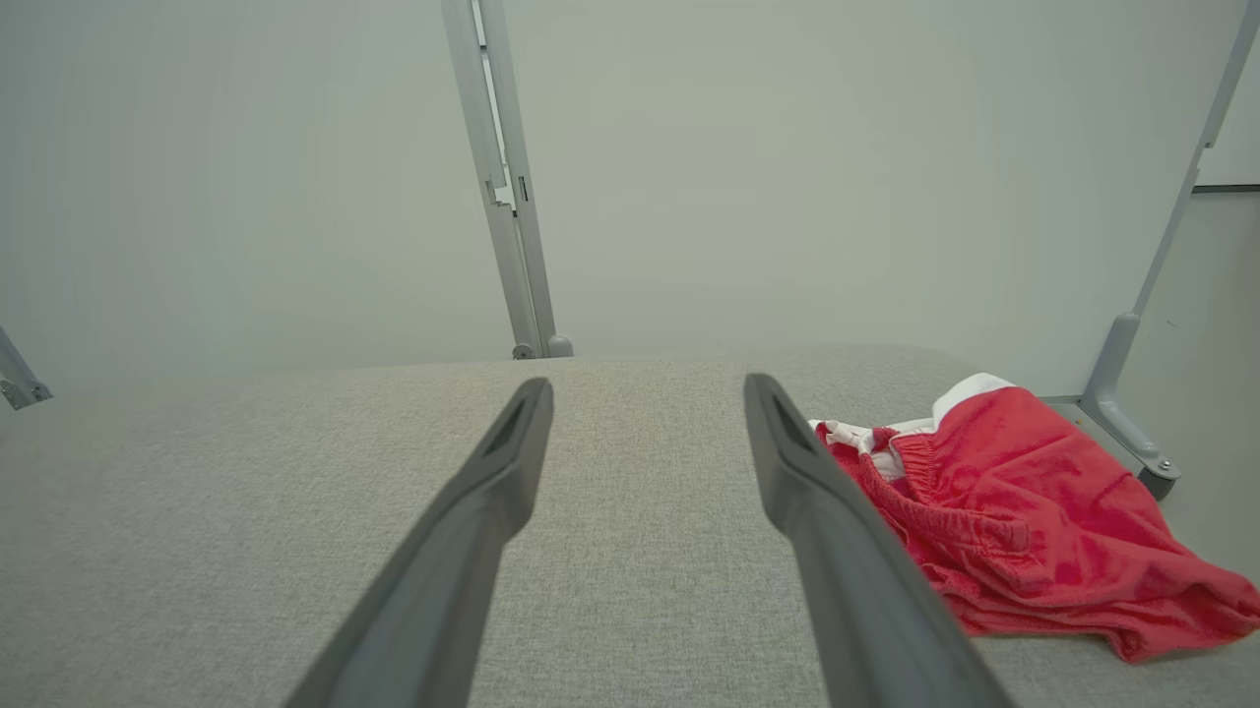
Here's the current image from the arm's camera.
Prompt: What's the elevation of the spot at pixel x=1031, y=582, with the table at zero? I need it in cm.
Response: around 3.3 cm

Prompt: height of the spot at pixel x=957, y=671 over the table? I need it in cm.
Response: around 16.2 cm

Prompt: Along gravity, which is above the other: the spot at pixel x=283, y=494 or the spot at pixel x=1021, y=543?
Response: the spot at pixel x=1021, y=543

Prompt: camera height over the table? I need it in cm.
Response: around 21.9 cm

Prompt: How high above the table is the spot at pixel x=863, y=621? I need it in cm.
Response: around 16.0 cm

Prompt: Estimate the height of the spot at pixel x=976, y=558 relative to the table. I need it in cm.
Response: around 3.4 cm

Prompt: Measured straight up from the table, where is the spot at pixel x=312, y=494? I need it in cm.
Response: around 0.0 cm

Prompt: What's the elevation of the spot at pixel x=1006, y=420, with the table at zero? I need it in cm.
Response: around 4.5 cm

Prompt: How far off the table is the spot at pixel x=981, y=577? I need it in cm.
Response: around 2.6 cm

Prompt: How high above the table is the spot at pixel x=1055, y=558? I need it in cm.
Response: around 3.7 cm

